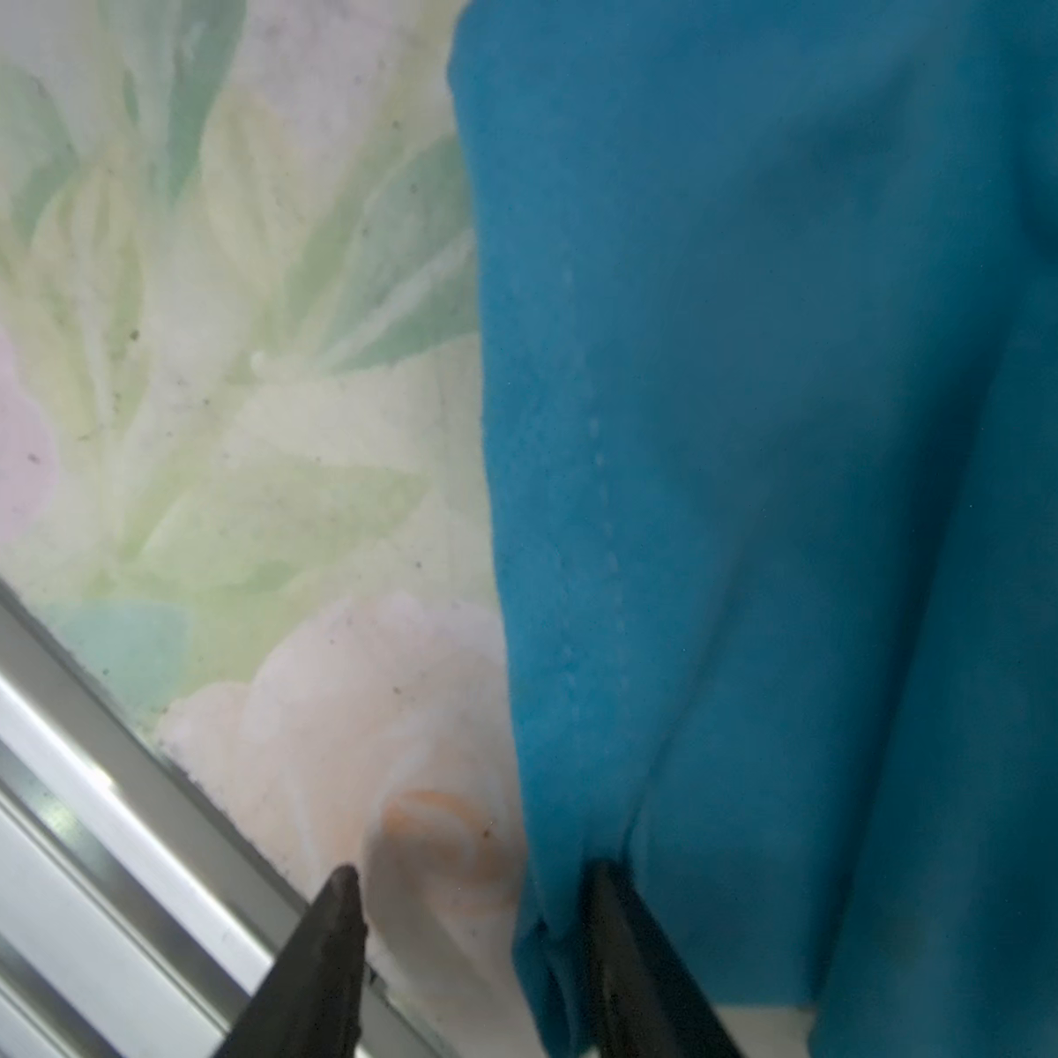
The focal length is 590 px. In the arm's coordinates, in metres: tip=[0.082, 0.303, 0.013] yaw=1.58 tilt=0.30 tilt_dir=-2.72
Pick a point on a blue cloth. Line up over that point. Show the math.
Blue cloth: at (911, 266)
Going straight down, the gripper lands at: (472, 874)
Offset right in the image ≈ 0.058 m
Offset up in the image ≈ 0.088 m
Image right, in the arm's axes = (cos(yaw), sin(yaw)) = (cos(1.58), sin(1.58)) = (-0.009, 1.000)
Image up, in the arm's axes = (-sin(yaw), cos(yaw)) = (-1.000, -0.009)
Move = offset right · image right + offset up · image up = 0.058 · (-0.009, 1.000) + 0.088 · (-1.000, -0.009) = (-0.089, 0.057) m
Target = tip + move = (0.082, 0.303) + (-0.089, 0.057) = (-0.007, 0.360) m
Distance to move = √((-0.089)² + 0.057²) = 0.106 m
Already lined up (within 0.02 m)? 0.106 ≥ 0.02, so no
